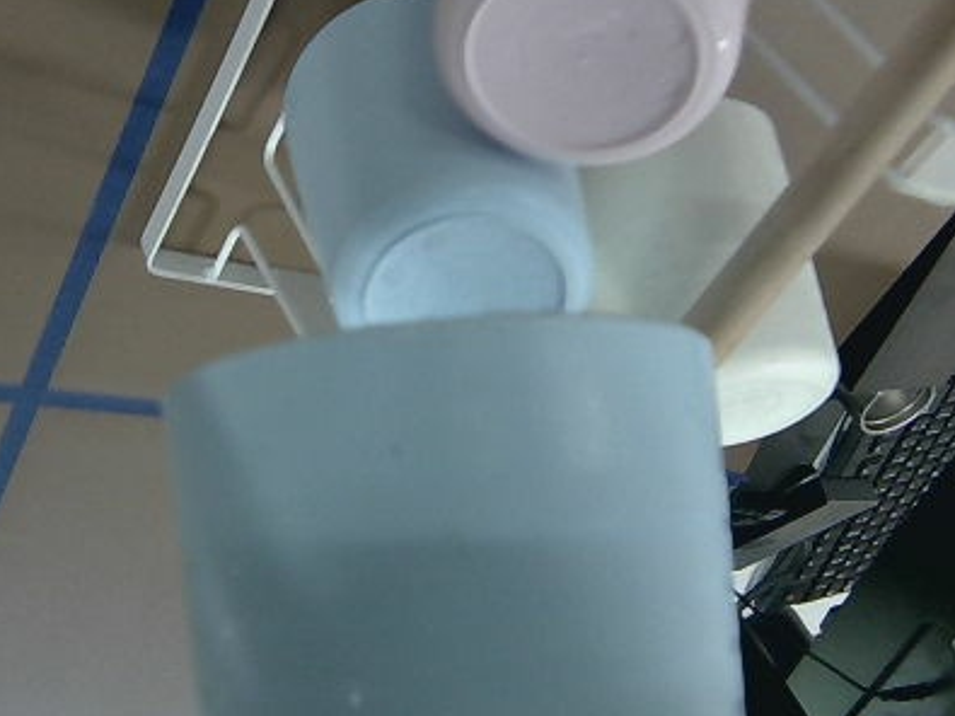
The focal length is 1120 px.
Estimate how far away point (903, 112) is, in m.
0.22
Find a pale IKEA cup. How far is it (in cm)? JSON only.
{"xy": [458, 526], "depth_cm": 11.4}
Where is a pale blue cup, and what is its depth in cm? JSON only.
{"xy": [436, 223], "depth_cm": 23.2}
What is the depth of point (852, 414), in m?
0.75
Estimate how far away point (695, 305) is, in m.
0.26
